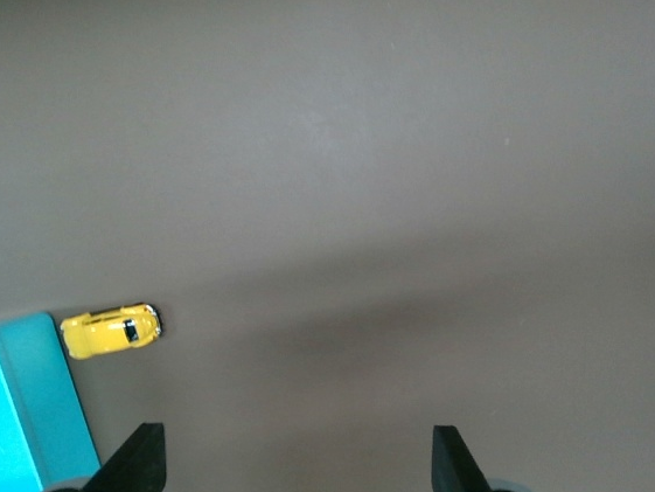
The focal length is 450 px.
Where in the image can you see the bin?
[5,410]

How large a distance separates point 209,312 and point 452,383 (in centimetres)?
28.9

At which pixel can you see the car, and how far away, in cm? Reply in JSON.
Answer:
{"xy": [111, 331], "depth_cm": 48.7}

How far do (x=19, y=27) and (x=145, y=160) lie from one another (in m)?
0.182

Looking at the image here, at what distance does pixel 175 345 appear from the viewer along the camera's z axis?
1.696ft

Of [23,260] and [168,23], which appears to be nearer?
[168,23]

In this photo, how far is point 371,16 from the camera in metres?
0.462

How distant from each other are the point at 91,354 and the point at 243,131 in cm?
29.9

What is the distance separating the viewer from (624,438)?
517mm

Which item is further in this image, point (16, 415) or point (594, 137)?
point (594, 137)

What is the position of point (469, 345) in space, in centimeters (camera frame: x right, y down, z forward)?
(16.1, 11.2, 50.6)

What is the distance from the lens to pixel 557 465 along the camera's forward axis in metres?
0.523

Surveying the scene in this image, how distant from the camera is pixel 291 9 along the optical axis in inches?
18.23

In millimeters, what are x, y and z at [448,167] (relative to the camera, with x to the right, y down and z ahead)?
(128, -82, 480)

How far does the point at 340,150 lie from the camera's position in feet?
1.577

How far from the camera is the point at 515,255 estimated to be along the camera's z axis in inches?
19.33

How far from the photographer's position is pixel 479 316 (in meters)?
0.501

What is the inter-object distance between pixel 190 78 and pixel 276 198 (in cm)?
15.0
